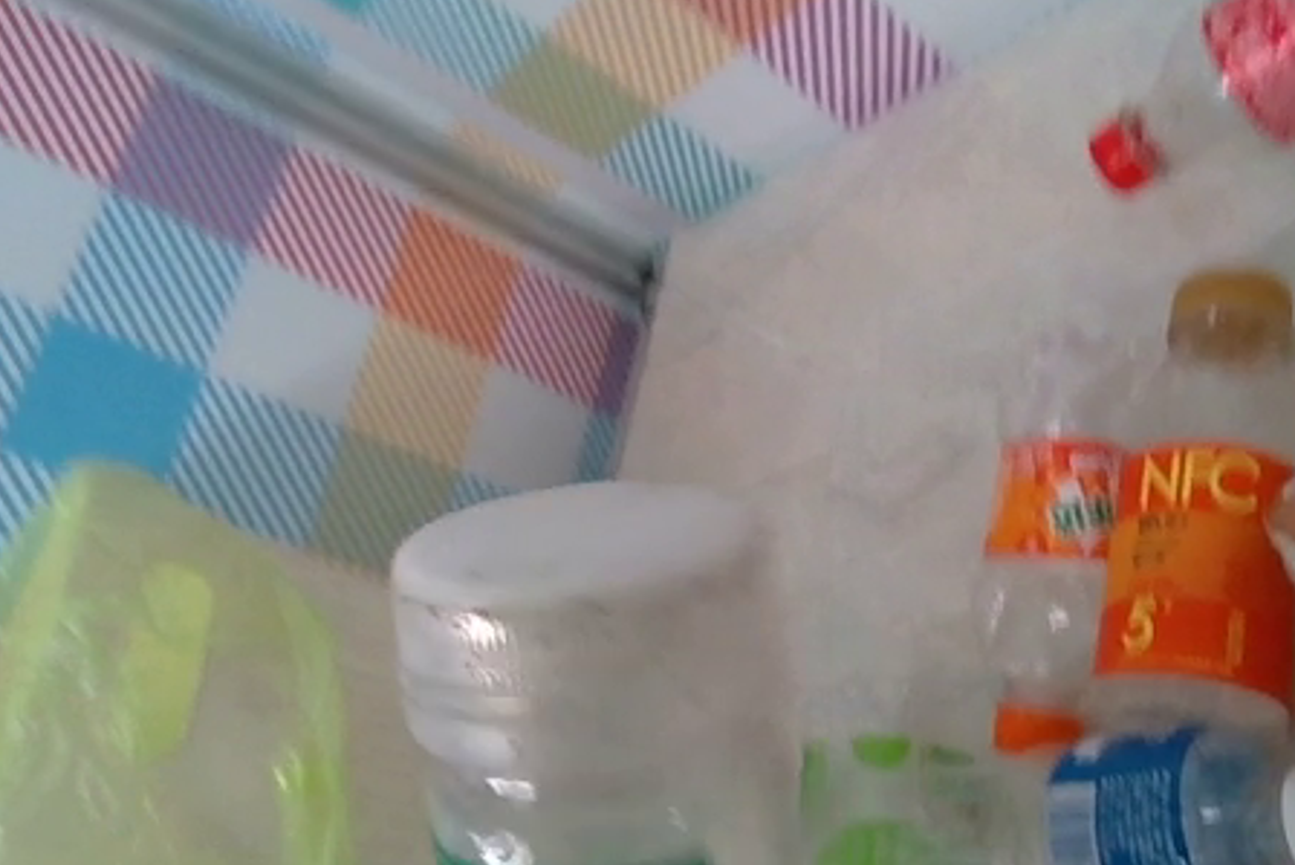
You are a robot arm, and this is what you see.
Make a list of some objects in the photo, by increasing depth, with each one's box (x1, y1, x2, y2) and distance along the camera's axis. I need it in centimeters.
orange label bottle: [986, 440, 1119, 558]; 39.3 cm
clear plastic bottle: [974, 330, 1119, 755]; 39.5 cm

